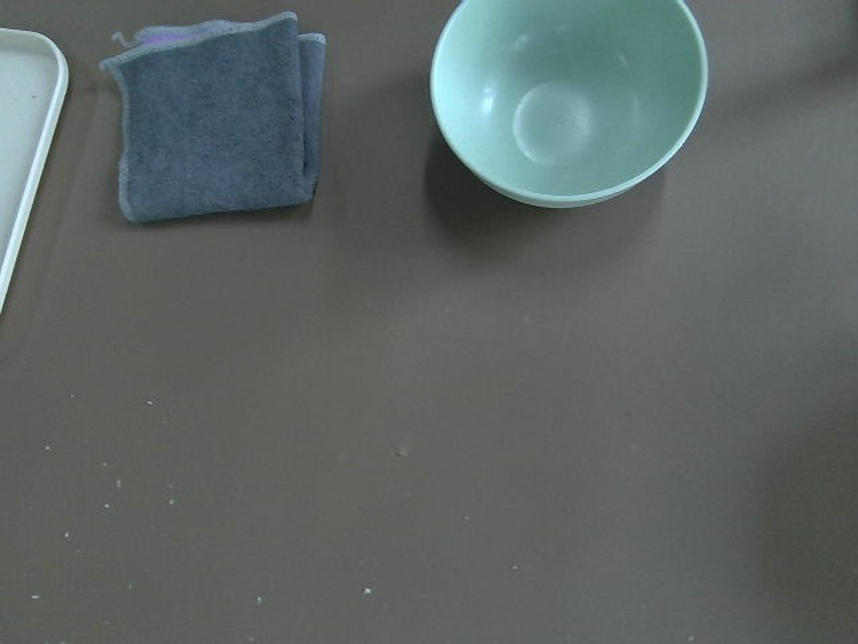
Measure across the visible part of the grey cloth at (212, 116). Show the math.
Actual size ≈ 13.2 cm
Edge pixels: (122, 127), (319, 105)
Size in the image = √((319 - 122)² + (127 - 105)²) = 198 px
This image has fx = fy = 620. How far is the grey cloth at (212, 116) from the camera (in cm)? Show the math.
Distance = focal length × actual size / size in the image = 620 × 13.2 / 198 = 41.3 cm
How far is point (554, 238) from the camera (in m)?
0.352
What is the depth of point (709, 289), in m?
0.335
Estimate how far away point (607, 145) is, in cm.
34.6
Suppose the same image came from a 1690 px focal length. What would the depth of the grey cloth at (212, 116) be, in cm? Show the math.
Distance = focal length × actual size / size in the image = 1690 × 13.2 / 198 = 112.7 cm
